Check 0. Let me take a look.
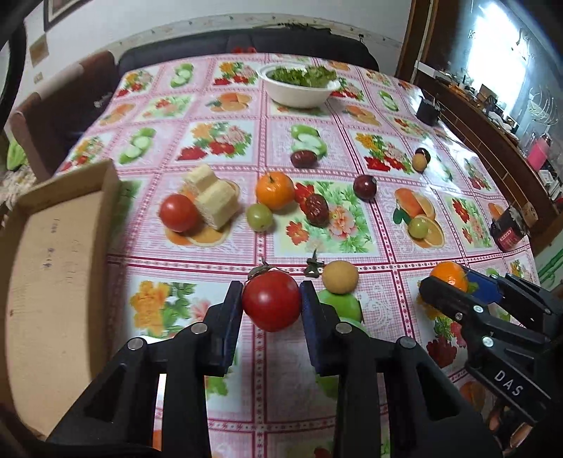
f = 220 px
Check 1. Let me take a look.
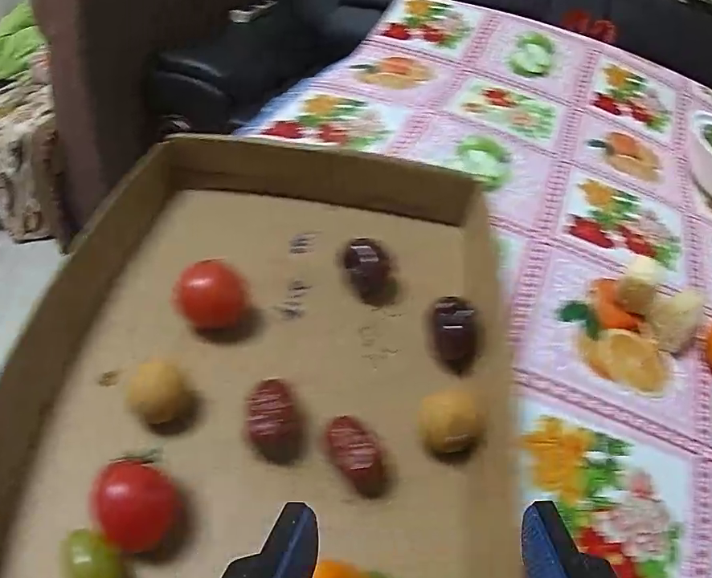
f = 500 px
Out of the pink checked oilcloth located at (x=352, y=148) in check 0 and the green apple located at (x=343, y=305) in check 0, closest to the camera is the green apple.
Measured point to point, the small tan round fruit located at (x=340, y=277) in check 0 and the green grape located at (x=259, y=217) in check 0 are 3.2 in apart.
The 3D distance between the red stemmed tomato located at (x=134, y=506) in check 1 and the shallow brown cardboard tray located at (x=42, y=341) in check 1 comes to 4.0 in.
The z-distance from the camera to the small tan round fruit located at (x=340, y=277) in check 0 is 5.9 in.
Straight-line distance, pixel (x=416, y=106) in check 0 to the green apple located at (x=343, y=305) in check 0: 23.8 in.
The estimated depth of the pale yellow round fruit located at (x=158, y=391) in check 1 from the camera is 7.3 in.
